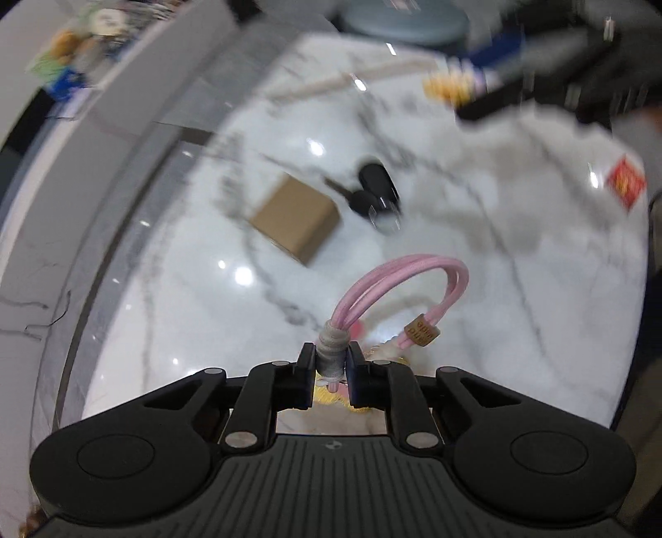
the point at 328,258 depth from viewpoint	11.4 in
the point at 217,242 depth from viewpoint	12.4 in
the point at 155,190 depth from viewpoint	35.0 in
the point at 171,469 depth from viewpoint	1.8 in
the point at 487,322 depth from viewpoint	9.8 in
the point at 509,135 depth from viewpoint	11.4 in
